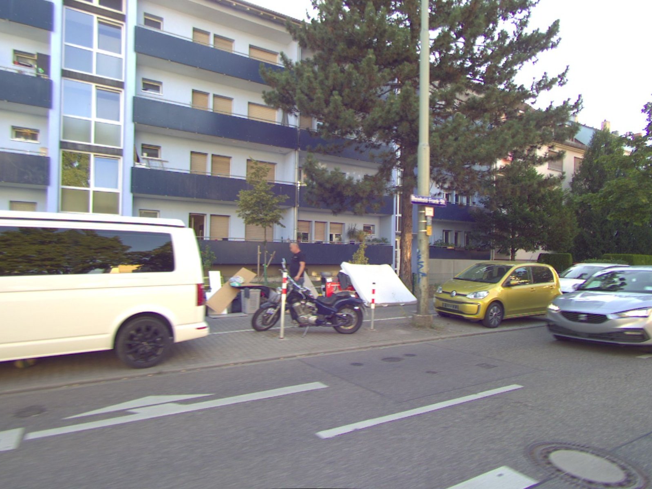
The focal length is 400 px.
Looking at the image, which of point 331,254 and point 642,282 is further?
point 331,254

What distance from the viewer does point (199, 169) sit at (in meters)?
18.8

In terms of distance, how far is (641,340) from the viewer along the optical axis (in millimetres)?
7596

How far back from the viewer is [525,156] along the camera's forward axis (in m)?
14.1

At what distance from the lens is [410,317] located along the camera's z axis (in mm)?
8895

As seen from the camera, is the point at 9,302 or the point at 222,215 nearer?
the point at 9,302

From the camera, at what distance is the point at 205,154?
18.7m

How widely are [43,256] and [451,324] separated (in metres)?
7.78

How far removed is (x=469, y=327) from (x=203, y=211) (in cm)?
1376

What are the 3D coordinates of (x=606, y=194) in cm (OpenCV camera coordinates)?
(1100, -189, 1605)

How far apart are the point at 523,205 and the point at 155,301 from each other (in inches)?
845

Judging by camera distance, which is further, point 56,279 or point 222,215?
point 222,215

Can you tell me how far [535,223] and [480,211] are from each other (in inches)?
135

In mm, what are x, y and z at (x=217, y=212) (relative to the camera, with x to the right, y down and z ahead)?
(-5261, -1480, 19266)

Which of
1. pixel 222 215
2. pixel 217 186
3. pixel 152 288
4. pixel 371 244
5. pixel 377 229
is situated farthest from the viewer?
pixel 377 229

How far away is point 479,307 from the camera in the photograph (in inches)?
363

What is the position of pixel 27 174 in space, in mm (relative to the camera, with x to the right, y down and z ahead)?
(-10700, -2402, 14147)

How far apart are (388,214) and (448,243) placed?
4.99 metres

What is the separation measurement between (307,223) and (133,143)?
922 centimetres

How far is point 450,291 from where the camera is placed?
9785 millimetres

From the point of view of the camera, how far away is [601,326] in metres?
7.44

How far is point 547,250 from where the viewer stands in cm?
2734

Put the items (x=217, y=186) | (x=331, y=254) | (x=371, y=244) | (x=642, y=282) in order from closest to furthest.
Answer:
(x=642, y=282) < (x=217, y=186) < (x=331, y=254) < (x=371, y=244)
